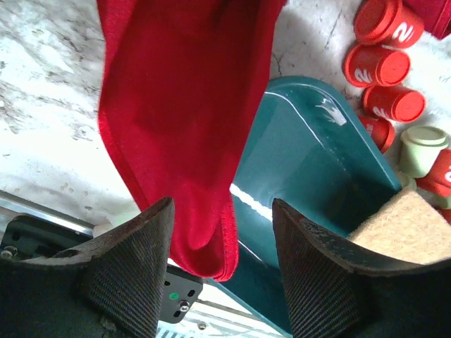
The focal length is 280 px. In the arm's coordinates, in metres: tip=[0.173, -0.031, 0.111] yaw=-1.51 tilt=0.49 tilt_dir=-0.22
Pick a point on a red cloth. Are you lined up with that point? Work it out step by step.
Red cloth: at (187, 66)
Where the gripper would land: (211, 191)
Error right in the image: about -0.009 m
Error up in the image: about 0.066 m
Image right, in the arm's axes = (cos(yaw), sin(yaw)) = (cos(-1.51), sin(-1.51)) = (0.061, -0.998)
Image up, in the arm's axes = (-sin(yaw), cos(yaw)) = (0.998, 0.061)
Move = error right * image right + error up * image up = -0.009 * (0.061, -0.998) + 0.066 * (0.998, 0.061) = (0.065, 0.013) m
Goal = tip + move = (0.173, -0.031) + (0.065, 0.013) = (0.238, -0.018) m
Length of the move = sqrt(0.065^2 + 0.013^2) = 0.066 m
Lined up (within 0.02 m)? 0.066 >= 0.02, so no
